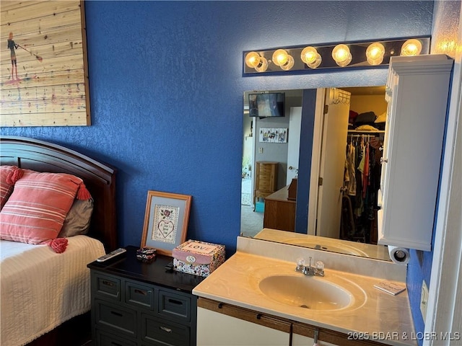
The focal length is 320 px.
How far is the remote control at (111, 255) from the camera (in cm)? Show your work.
Edge pixels: (97, 261), (125, 248)
Real size across the line of sight ≈ 20.0 cm
Apparent size = √((125 − 97)² + (261 − 248)²) = 31 px
Distance from the camera = focal length × real size / apparent size = 320 × 20.0 / 31 = 206.5 cm
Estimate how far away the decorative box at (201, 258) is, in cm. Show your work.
Edge pixels: (172, 251), (225, 260)
Real size across the line of sight ≈ 30.5 cm
Apparent size = √((225 − 172)² + (260 − 251)²) = 54 px
Distance from the camera = focal length × real size / apparent size = 320 × 30.5 / 54 = 180.7 cm
